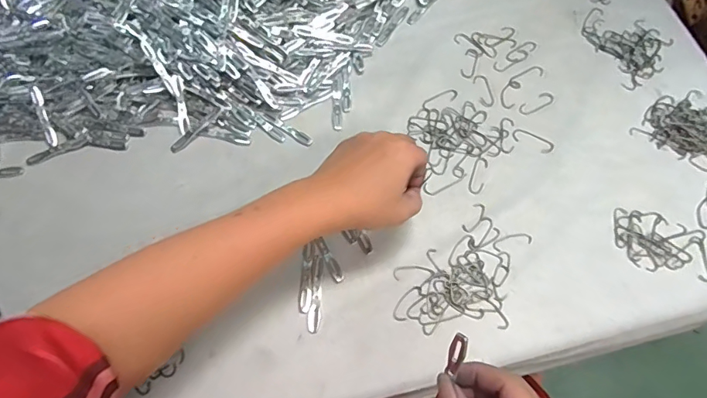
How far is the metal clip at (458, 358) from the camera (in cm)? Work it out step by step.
Edges: (461, 333), (451, 376)
Actual span ≈ 2.7 cm
Span in pixels = sqrt((461 - 451)^2 + (376 - 333)^2) = 44 px
Focal length ≈ 470 px
Depth = focal length * actual span / span in pixels = 470 * 2.7 / 44 = 28.8 cm
